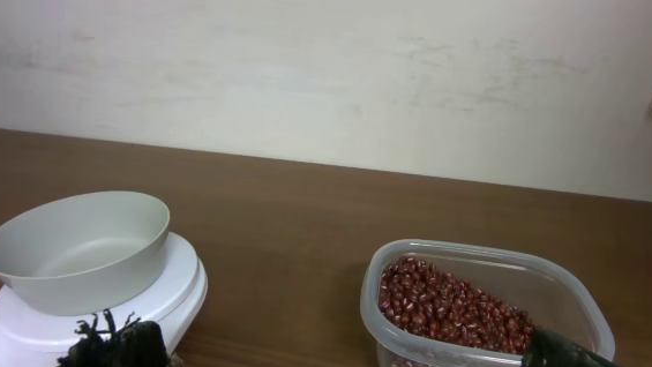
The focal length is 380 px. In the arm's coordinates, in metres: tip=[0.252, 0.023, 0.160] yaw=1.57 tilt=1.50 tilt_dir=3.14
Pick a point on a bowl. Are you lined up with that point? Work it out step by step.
Bowl: pixel (74, 254)
Going straight down, the gripper lands: below the picture
Error right in the picture ≈ -0.236 m
Error up in the picture ≈ 0.195 m
Picture right, in the arm's axes = (cos(yaw), sin(yaw)) = (cos(1.57), sin(1.57)) = (0.001, 1.000)
Picture up, in the arm's axes = (-sin(yaw), cos(yaw)) = (-1.000, 0.001)
Move = error right · picture right + error up · picture up = -0.236 · (0.001, 1.000) + 0.195 · (-1.000, 0.001) = (-0.195, -0.236) m
New position = tip + move = (0.252, 0.023) + (-0.195, -0.236) = (0.057, -0.213) m
Length of the move = √((-0.195)² + (-0.236)²) = 0.306 m
Lined up (within 0.02 m)? 0.306 ≥ 0.02, so no
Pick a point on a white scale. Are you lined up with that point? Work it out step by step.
White scale: pixel (31, 336)
Going straight down, the gripper lands: below the picture
Error right in the picture ≈ -0.212 m
Error up in the picture ≈ 0.112 m
Picture right, in the arm's axes = (cos(yaw), sin(yaw)) = (cos(1.57), sin(1.57)) = (0.001, 1.000)
Picture up, in the arm's axes = (-sin(yaw), cos(yaw)) = (-1.000, 0.001)
Move = error right · picture right + error up · picture up = -0.212 · (0.001, 1.000) + 0.112 · (-1.000, 0.001) = (-0.112, -0.212) m
New position = tip + move = (0.252, 0.023) + (-0.112, -0.212) = (0.140, -0.189) m
Length of the move = √((-0.112)² + (-0.212)²) = 0.240 m
Lined up (within 0.02 m)? 0.240 ≥ 0.02, so no
